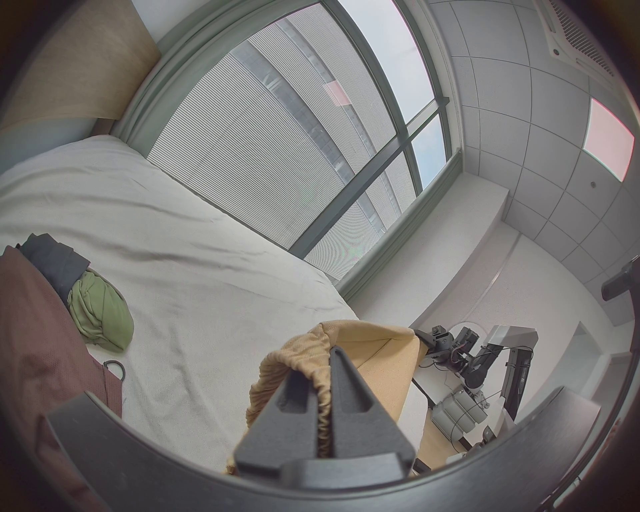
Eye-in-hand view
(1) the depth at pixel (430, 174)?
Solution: around 2.02 metres
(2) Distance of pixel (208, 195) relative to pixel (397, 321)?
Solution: around 2.25 metres
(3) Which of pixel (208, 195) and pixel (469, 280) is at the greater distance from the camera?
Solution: pixel (469, 280)
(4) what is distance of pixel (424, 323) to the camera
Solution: around 2.27 metres
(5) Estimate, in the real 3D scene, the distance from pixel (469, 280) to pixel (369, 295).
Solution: around 1.63 metres
